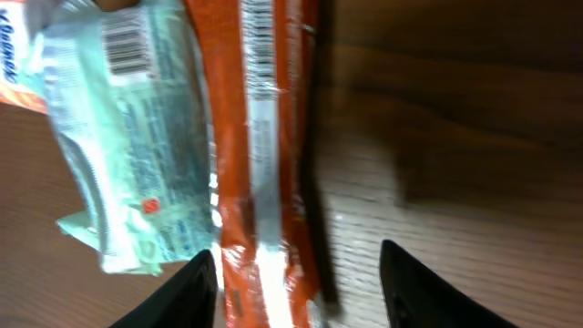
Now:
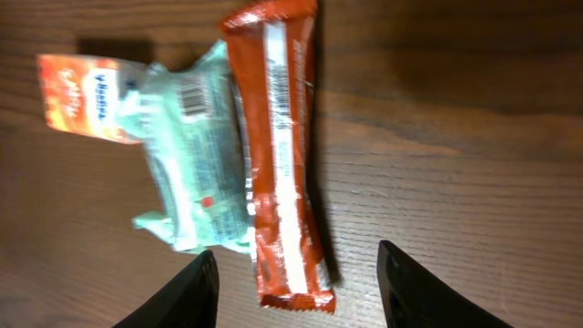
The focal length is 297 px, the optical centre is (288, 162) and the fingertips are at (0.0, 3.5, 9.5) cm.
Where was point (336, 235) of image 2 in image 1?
[339, 256]
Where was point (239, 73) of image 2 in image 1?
[195, 7]
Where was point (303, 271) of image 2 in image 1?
[289, 311]
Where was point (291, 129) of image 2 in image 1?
[276, 101]
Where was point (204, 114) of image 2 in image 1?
[144, 73]
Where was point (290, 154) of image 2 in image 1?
[273, 140]
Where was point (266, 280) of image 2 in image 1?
[238, 316]
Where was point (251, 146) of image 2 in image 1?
[216, 125]
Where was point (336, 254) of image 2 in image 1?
[337, 281]
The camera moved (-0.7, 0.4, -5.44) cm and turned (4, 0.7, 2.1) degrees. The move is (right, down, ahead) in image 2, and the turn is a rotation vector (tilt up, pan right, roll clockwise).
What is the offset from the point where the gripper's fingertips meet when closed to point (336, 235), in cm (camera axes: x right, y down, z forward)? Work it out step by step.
Match in image 1: (339, 256)
Lens distortion: small
Corrected for the turn = (339, 256) rotated by (-4, -0.7, -2.1) degrees = (340, 277)
Shift in y = 277 - 235 = 42 px
Pixels from centre = 277 - 162 = 115 px
Depth = (focal length * move down - pixels from centre * move ahead) / shift = (297 * 0.4 - 115 * (-5.44)) / 42 = (118.8 - (-625.6)) / 42 = 744.4 / 42 = 17.7 cm
Right of the camera = (x - centre x) * depth / focal length = (336 - 288) * 17.7 / 297 = 2.9 cm
Down from the camera = (y - centre y) * depth / focal length = (235 - 162) * 17.7 / 297 = 4.4 cm
From the fingertips = (right, down, depth) - fingertips = (2.9, 4.4, 17.7) - (0.0, 3.5, 9.5) = (2.9, 0.9, 8.2) cm
Between the fingers? no
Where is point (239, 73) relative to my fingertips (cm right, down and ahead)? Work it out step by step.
Match in image 1: (195, 7)
Lens distortion: small
Corrected for the turn = (195, 7) rotated by (-4, -0.7, -2.1) degrees = (189, 35)
Shift in x = 189 - 239 = -50 px
Pixels from centre = 189 - 288 = -99 px
Depth = (focal length * move right - pixels from centre * move ahead) / shift = (297 * (-0.7) - (-99) * (-5.44)) / (-50) = (-207.9 - 538.56) / (-50) = -746.46 / (-50) = 14.9 cm
Right of the camera = (x - centre x) * depth / focal length = (239 - 288) * 14.9 / 297 = -2.5 cm
Down from the camera = (y - centre y) * depth / focal length = (73 - 162) * 14.9 / 297 = -4.5 cm
From the fingertips = (right, down, depth) - fingertips = (-2.5, -4.5, 14.9) - (0.0, 3.5, 9.5) = (-2.5, -8.0, 5.4) cm
Between the fingers? no
